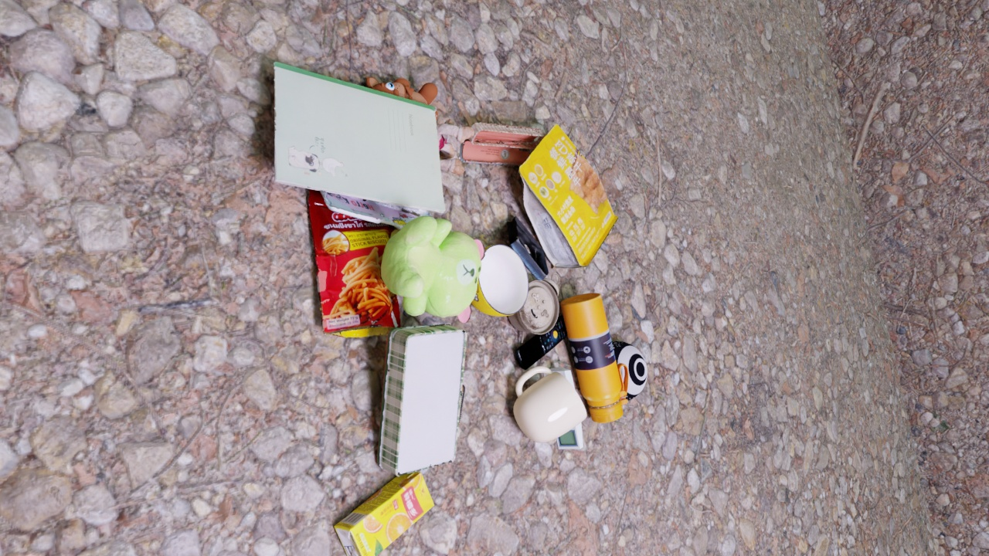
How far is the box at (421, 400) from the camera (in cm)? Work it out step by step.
Edge pixels: (429, 326), (416, 471)
Real span: about 20.6 cm
Span in pixels = sqrt((429 - 416)^2 + (471 - 326)^2) = 146 px
Focal length: about 710 px
Distance = focal length * real span / span in pixels = 710 * 20.6 / 146 = 100.2 cm
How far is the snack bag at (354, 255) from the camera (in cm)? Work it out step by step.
Edge pixels: (318, 191), (336, 335)
Real span: about 20.6 cm
Span in pixels = sqrt((336 - 318)^2 + (335 - 191)^2) = 145 px
Distance = focal length * real span / span in pixels = 710 * 20.6 / 145 = 100.9 cm
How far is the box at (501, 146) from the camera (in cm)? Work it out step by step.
Edge pixels: (462, 141), (534, 147)
Real span: about 12.9 cm
Span in pixels = sqrt((534 - 462)^2 + (147 - 141)^2) = 72 px
Distance = focal length * real span / span in pixels = 710 * 12.9 / 72 = 127.2 cm
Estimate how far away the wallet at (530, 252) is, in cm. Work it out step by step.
Edge pixels: (508, 222), (546, 276)
Real span: about 11.6 cm
Span in pixels = sqrt((546 - 508)^2 + (276 - 222)^2) = 66 px
Distance = focal length * real span / span in pixels = 710 * 11.6 / 66 = 124.8 cm
